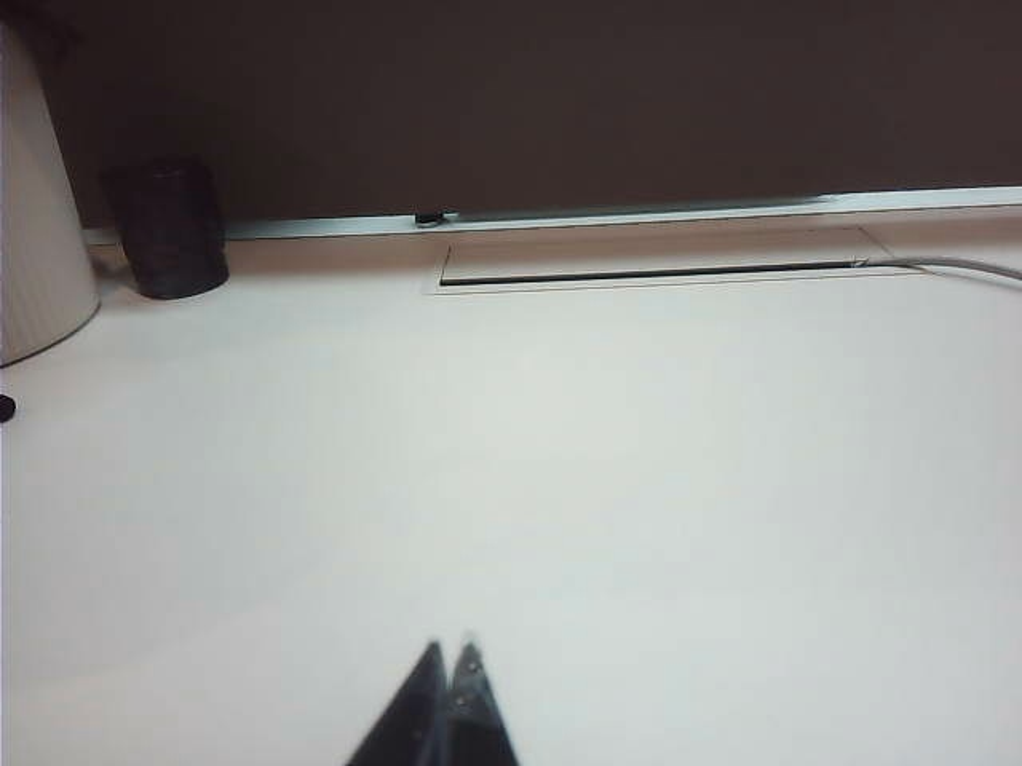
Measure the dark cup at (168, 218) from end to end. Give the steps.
Actual span ≈ 11.0 cm
Opposite edges: (150, 162), (194, 295)
Span in pixels = sqrt((194 - 150)^2 + (295 - 162)^2) = 140 px
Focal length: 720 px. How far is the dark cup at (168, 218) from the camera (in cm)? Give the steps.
Depth = focal length * actual span / span in pixels = 720 * 11.0 / 140 = 56.6 cm
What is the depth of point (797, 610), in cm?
29.2
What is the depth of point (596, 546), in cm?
33.0
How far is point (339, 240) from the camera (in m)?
0.724
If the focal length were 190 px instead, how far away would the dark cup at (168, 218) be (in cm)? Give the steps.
Depth = focal length * actual span / span in pixels = 190 * 11.0 / 140 = 14.9 cm
